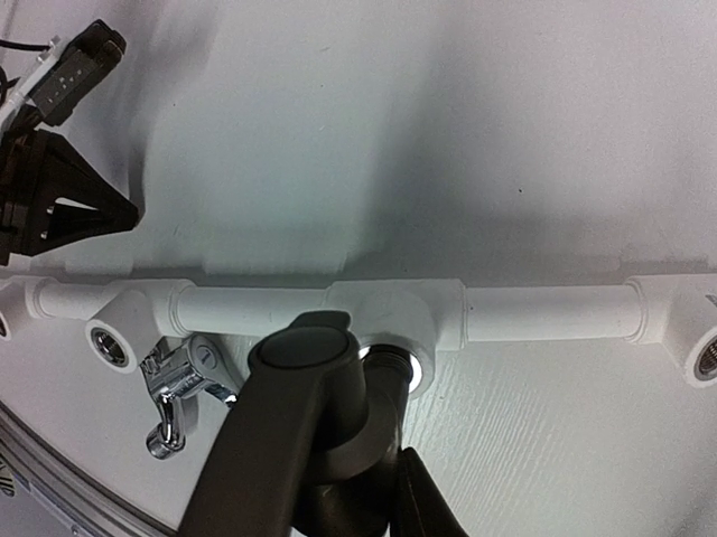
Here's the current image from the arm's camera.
Q1. Depth of the spare faucet at (x=177, y=394) from the viewer in mm? Digits only.
A1. 208

Q2. Depth of the held faucet at (x=388, y=376) from the viewer in mm? Digits only.
A2. 117

Q3. Depth of the point at (x=467, y=464) from the viewer in mm? Digits only.
A3. 195

Q4. Depth of the point at (x=285, y=25) from the viewer in mm? Digits only.
A4. 205

Q5. Depth of the point at (x=515, y=305) from the viewer in mm? Digits only.
A5. 161

Q6. Depth of the point at (x=45, y=186) from the viewer in mm? Digits only.
A6. 160

